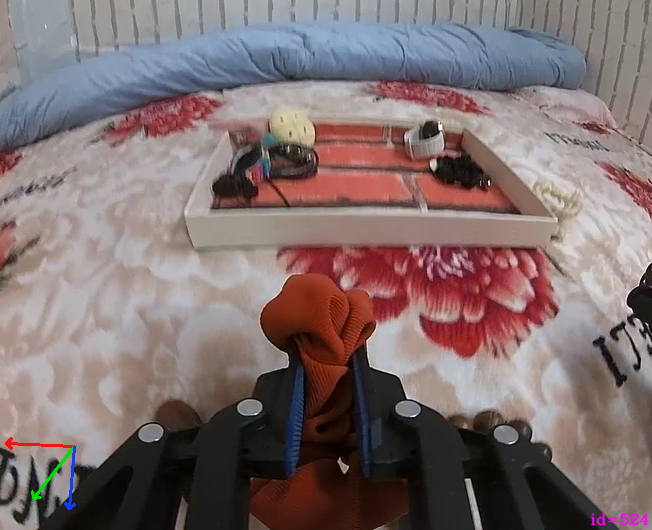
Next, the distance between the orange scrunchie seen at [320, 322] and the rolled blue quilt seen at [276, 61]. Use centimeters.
About 74.3 centimeters
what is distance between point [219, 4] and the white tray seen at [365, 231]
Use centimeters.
About 109.8 centimeters
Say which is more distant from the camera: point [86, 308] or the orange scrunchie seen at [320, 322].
Point [86, 308]
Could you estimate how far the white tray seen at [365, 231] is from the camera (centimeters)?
About 24.3 centimeters
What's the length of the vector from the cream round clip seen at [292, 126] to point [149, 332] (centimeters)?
About 27.4 centimeters
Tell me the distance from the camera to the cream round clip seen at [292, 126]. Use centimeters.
About 35.1 centimeters
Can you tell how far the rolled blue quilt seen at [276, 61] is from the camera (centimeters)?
About 64.2 centimeters
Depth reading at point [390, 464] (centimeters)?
About 6.2 centimeters
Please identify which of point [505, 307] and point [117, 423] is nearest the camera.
Point [117, 423]
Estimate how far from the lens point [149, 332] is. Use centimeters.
About 18.8 centimeters
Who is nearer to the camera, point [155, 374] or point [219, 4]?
Point [155, 374]
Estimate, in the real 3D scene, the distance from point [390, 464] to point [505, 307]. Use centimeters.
About 19.6 centimeters
